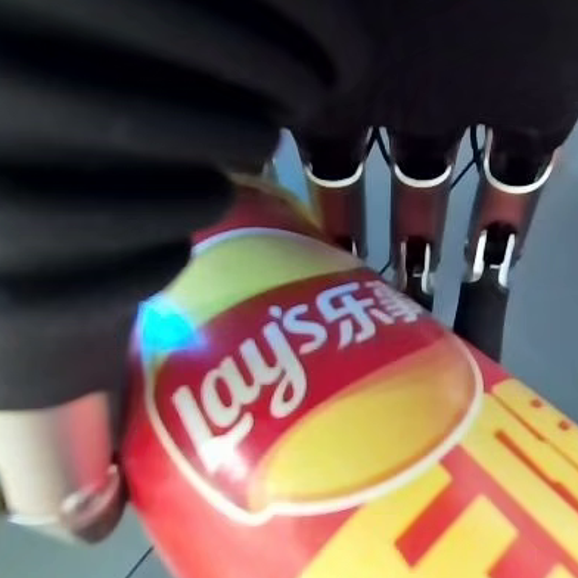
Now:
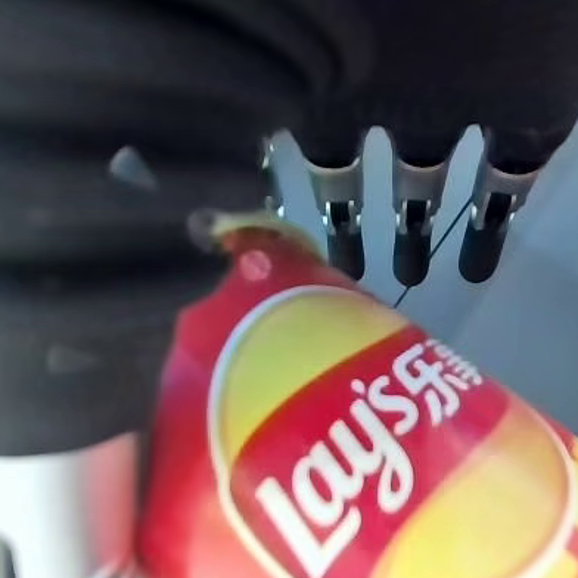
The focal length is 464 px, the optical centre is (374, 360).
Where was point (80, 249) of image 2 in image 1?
on the gripper
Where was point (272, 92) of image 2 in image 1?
on the gripper
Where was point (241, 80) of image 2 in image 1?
on the gripper
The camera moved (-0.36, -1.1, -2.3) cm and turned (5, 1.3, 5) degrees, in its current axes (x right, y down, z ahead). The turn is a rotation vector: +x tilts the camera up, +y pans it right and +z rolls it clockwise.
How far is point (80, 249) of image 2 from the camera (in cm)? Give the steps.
Match in image 1: it moves with the camera, so can't triangulate
Estimated depth: about 4.5 cm
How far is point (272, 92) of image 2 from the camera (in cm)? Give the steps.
Match in image 1: it moves with the camera, so can't triangulate
Estimated depth: about 5.1 cm
